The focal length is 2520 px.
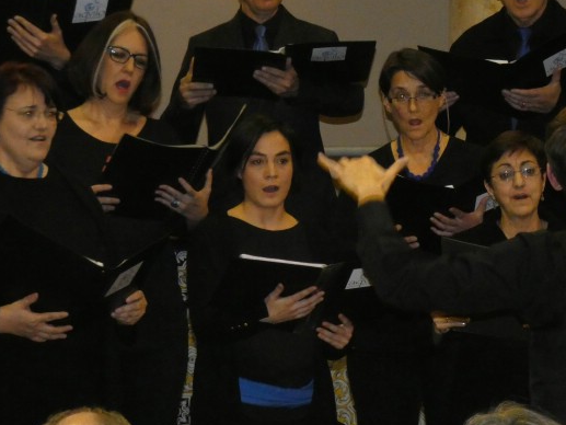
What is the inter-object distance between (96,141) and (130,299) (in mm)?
917

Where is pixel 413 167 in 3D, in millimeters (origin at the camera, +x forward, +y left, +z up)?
(10288, -532, 186)

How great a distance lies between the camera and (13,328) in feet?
27.1

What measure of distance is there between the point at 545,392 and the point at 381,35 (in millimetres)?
9023

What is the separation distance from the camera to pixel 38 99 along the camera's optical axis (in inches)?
350

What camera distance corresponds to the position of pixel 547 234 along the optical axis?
665 cm

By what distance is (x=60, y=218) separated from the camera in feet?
28.9

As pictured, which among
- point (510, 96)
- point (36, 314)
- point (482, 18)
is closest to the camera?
point (36, 314)

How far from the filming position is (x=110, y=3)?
994cm

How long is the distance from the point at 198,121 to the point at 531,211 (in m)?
1.61

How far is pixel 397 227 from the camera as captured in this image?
9.39m

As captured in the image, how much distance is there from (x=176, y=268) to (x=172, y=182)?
49 cm

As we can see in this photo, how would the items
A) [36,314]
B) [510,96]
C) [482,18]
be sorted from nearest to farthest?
[36,314] → [510,96] → [482,18]

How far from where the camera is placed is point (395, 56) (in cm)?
1063

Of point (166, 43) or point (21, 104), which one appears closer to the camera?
point (21, 104)

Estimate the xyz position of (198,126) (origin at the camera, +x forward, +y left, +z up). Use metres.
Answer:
(10.54, 0.35, 0.36)

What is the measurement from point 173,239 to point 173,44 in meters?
5.24

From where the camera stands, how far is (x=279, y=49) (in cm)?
1044

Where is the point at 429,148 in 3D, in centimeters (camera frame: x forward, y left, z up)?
(1043, -61, 27)

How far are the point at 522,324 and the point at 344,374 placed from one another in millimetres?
2343

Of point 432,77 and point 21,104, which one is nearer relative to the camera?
point 21,104

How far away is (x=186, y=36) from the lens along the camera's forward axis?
15.1 meters
